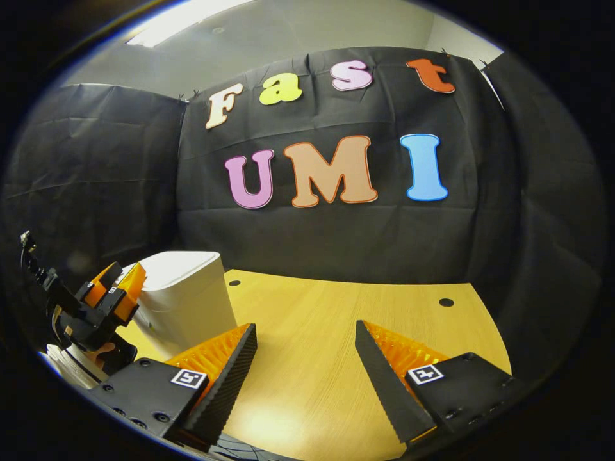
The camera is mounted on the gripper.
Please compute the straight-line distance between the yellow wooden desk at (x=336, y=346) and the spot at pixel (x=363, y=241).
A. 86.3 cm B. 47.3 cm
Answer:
B.
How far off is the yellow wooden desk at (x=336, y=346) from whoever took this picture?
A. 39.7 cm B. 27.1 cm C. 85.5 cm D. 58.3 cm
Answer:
A.
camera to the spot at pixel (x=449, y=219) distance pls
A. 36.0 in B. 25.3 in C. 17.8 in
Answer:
B.
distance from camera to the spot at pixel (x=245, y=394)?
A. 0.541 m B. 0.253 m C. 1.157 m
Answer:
B.
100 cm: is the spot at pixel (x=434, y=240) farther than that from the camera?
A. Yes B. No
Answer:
B.
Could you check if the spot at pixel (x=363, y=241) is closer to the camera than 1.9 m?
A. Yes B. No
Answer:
A.
